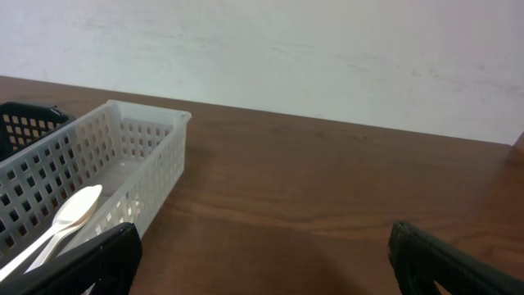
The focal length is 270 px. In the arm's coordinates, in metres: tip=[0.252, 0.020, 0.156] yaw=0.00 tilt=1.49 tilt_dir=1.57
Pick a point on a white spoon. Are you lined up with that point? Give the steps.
White spoon: pixel (77, 207)
Spot straight below the gripper: below the image
Error right in the image ~ -0.189 m
Error up in the image ~ 0.151 m
Image right, in the arm's axes = (cos(yaw), sin(yaw)) = (cos(0.00), sin(0.00)) = (1.000, 0.000)
Image up, in the arm's axes = (-sin(yaw), cos(yaw)) = (0.000, 1.000)
Move = error right * image right + error up * image up = -0.189 * (1.000, 0.000) + 0.151 * (0.000, 1.000) = (-0.189, 0.151) m
Target = tip + move = (0.252, 0.020) + (-0.189, 0.151) = (0.063, 0.171) m
Distance to move = sqrt((-0.189)**2 + 0.151**2) = 0.242 m
Lined up (within 0.02 m)? 0.242 >= 0.02, so no
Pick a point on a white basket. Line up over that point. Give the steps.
White basket: pixel (117, 150)
Spot straight below the gripper: below the image
Error right in the image ~ -0.202 m
Error up in the image ~ 0.272 m
Image right, in the arm's axes = (cos(yaw), sin(yaw)) = (cos(0.00), sin(0.00)) = (1.000, 0.000)
Image up, in the arm's axes = (-sin(yaw), cos(yaw)) = (0.000, 1.000)
Move = error right * image right + error up * image up = -0.202 * (1.000, 0.000) + 0.272 * (0.000, 1.000) = (-0.202, 0.272) m
Target = tip + move = (0.252, 0.020) + (-0.202, 0.272) = (0.050, 0.292) m
Distance to move = sqrt((-0.202)**2 + 0.272**2) = 0.339 m
Lined up before moving (within 0.02 m)? 0.339 >= 0.02, so no
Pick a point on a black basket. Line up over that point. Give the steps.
Black basket: pixel (29, 121)
Spot straight below the gripper: below the image
Error right in the image ~ -0.288 m
Error up in the image ~ 0.239 m
Image right, in the arm's axes = (cos(yaw), sin(yaw)) = (cos(0.00), sin(0.00)) = (1.000, 0.000)
Image up, in the arm's axes = (-sin(yaw), cos(yaw)) = (0.000, 1.000)
Move = error right * image right + error up * image up = -0.288 * (1.000, 0.000) + 0.239 * (0.000, 1.000) = (-0.288, 0.239) m
Target = tip + move = (0.252, 0.020) + (-0.288, 0.239) = (-0.036, 0.259) m
Distance to move = sqrt((-0.288)**2 + 0.239**2) = 0.374 m
Lined up before moving (within 0.02 m)? 0.374 >= 0.02, so no
